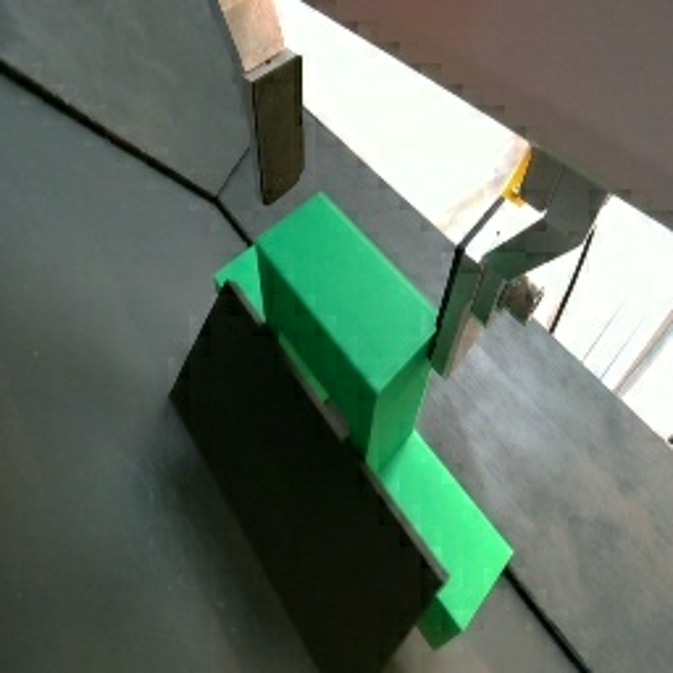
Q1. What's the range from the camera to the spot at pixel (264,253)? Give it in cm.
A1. 14.1 centimeters.

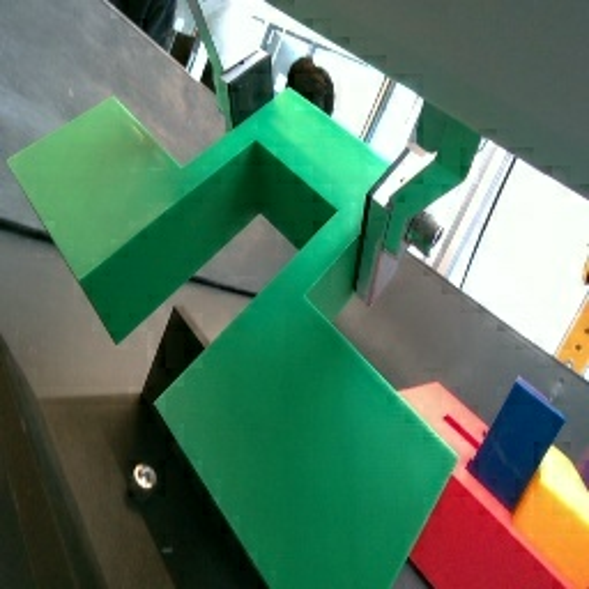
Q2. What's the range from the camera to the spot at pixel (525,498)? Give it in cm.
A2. 21.4 centimeters.

